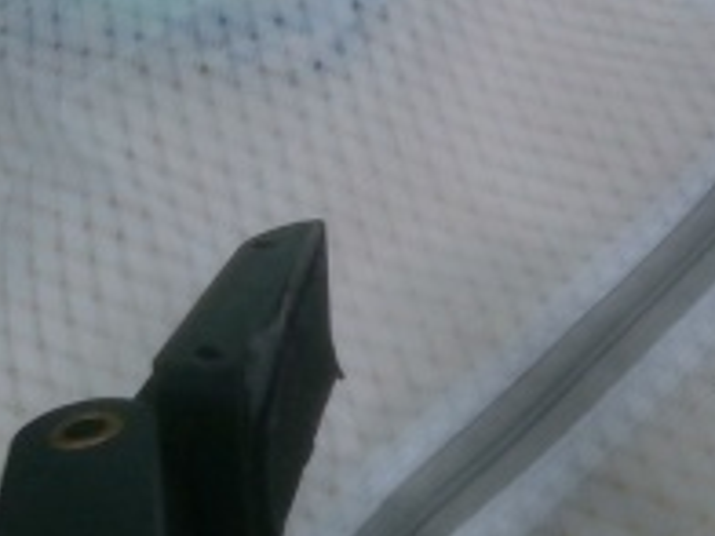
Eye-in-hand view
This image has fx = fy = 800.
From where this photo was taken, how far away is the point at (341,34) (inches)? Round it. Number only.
8

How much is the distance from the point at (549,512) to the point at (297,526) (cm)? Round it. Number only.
5

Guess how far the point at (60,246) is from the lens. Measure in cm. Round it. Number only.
19

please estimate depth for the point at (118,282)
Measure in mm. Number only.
184

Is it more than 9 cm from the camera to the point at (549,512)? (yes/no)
yes

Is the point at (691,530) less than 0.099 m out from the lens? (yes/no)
no

